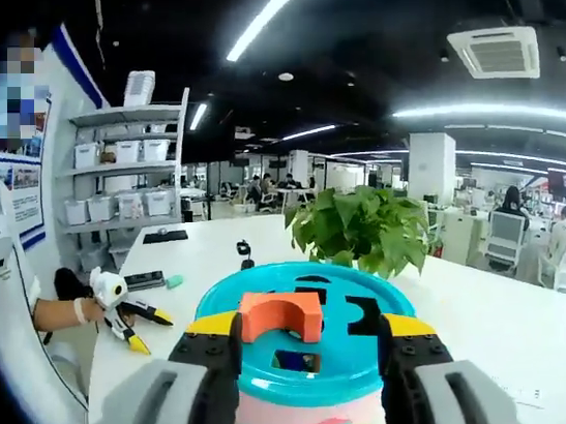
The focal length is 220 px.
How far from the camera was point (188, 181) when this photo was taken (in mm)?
6811

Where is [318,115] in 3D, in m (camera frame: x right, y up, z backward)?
(0.741, 2.141, -4.421)

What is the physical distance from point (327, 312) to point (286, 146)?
660.6cm

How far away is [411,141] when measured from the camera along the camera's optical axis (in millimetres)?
4859

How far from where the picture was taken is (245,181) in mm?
6819

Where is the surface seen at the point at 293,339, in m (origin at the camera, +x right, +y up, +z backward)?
(0.006, -0.098, -0.146)

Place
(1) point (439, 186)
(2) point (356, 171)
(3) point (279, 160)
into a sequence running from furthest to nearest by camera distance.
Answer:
(3) point (279, 160)
(2) point (356, 171)
(1) point (439, 186)

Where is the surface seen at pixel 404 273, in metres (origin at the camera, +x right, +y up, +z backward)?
(0.422, -0.216, -0.657)

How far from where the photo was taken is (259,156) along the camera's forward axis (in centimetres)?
657.1

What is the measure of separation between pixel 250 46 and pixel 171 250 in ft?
8.233

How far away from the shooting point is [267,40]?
6.500 ft

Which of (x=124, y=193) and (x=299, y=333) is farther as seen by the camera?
(x=124, y=193)

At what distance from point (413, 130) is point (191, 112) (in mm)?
5361

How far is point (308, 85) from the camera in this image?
10.317 ft

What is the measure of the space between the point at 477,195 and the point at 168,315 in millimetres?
5998

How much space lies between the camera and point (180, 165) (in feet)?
6.247

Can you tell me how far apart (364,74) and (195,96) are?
2.951 meters

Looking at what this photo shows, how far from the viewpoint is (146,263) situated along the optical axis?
2.422ft

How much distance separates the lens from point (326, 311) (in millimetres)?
183

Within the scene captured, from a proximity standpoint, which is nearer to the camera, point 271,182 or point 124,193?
point 124,193

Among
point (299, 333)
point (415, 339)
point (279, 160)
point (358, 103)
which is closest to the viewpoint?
point (415, 339)

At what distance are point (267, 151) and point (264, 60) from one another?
4054mm

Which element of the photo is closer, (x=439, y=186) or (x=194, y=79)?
(x=194, y=79)
